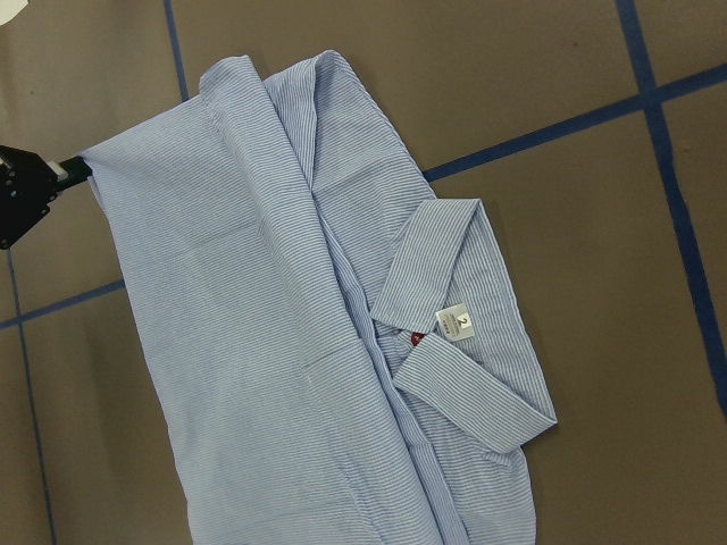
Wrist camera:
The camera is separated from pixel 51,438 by 69 centimetres.
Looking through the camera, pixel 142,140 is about 54 centimetres away.
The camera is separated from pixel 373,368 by 41 centimetres.
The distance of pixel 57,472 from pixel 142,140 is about 46 centimetres.
